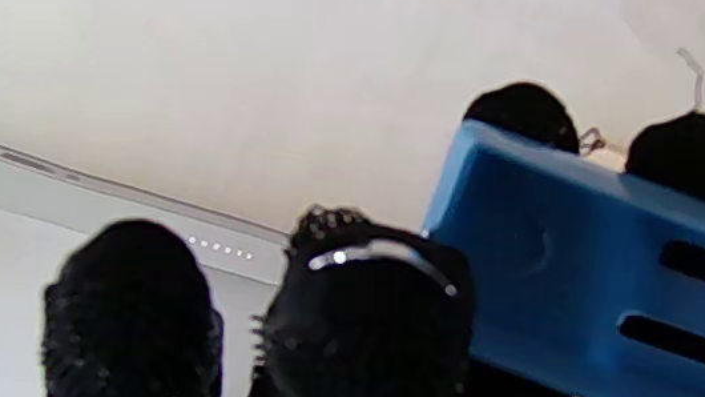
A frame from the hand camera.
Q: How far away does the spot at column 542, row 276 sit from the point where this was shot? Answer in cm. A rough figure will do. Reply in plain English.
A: It's roughly 10 centimetres from the lens.
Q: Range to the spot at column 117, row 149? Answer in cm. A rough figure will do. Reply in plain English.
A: That's 67 centimetres.
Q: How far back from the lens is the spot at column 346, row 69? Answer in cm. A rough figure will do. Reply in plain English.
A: Close to 64 centimetres.
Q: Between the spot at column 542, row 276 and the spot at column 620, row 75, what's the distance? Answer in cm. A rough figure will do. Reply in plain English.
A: It's about 60 centimetres.
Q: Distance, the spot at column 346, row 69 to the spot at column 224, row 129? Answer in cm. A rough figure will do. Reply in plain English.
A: Best guess: 12 centimetres.
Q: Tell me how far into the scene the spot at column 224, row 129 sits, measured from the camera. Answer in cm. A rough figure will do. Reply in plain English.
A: Roughly 66 centimetres.
